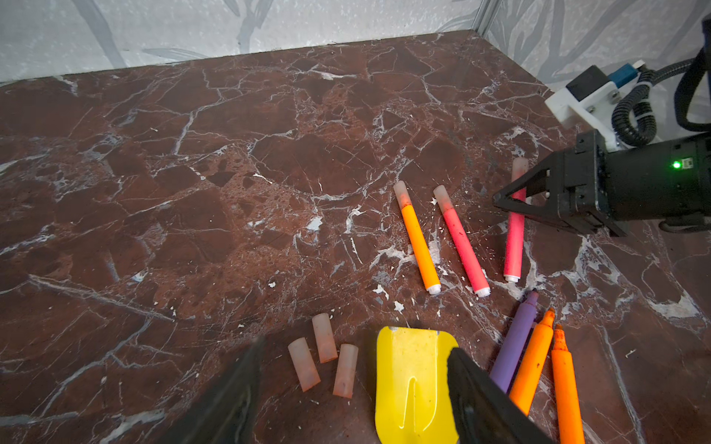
To help someone find the yellow shovel at column 413, row 406, should I tell them to look right of the orange pen at column 564, row 373 in the image?
A) yes
B) no
-> B
Suppose an object were set at the exact midpoint of the yellow shovel at column 413, row 406 and the orange pen at column 564, row 373. Would it show up right of the yellow shovel at column 413, row 406 in the image?
A) yes
B) no
-> A
Which direction of camera yaw, right or left, would bring the purple pen at column 512, row 347 closer to the middle of the image?
A) right
B) left
-> A
Was the camera aimed too far right to have the purple pen at column 512, row 347 centred?
A) no
B) yes
-> A
